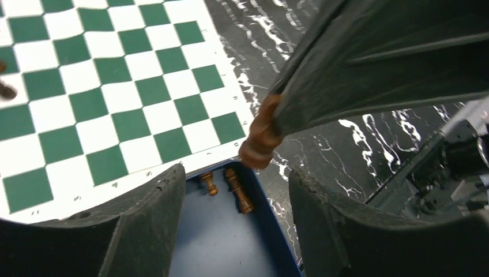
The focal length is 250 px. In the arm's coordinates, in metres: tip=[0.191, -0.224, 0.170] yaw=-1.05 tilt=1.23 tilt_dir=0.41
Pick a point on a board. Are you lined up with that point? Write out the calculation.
Board: at (128, 106)
Spot straight below the gripper: (236, 170)
Offset right in the picture ~ -0.090 m
Offset up in the picture ~ 0.104 m
Picture right, in the arm's axes = (cos(yaw), sin(yaw)) = (cos(-1.05), sin(-1.05)) = (0.498, -0.867)
Picture up, in the arm's axes = (-sin(yaw), cos(yaw)) = (0.867, 0.498)
Move = offset right * picture right + offset up * picture up = -0.090 * (0.498, -0.867) + 0.104 * (0.867, 0.498) = (0.045, 0.130) m
Goal = tip + move = (0.191, -0.224) + (0.045, 0.130) = (0.236, -0.094) m
Length of the move = sqrt(0.045**2 + 0.130**2) = 0.138 m
Lined up (within 0.02 m)? 0.138 >= 0.02, so no
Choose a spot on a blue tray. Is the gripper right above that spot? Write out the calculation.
Blue tray: at (231, 242)
Spot straight below the gripper: (236, 170)
Offset right in the picture ~ 0.041 m
Offset up in the picture ~ -0.048 m
Picture right, in the arm's axes = (cos(yaw), sin(yaw)) = (cos(-1.05), sin(-1.05)) = (0.498, -0.867)
Picture up, in the arm's axes = (-sin(yaw), cos(yaw)) = (0.867, 0.498)
Move = offset right * picture right + offset up * picture up = 0.041 * (0.498, -0.867) + (-0.048) * (0.867, 0.498) = (-0.021, -0.059) m
Goal = tip + move = (0.191, -0.224) + (-0.021, -0.059) = (0.170, -0.283) m
Length of the move = sqrt((-0.021)**2 + (-0.059)**2) = 0.063 m
Lined up (within 0.02 m)? 0.063 >= 0.02, so no
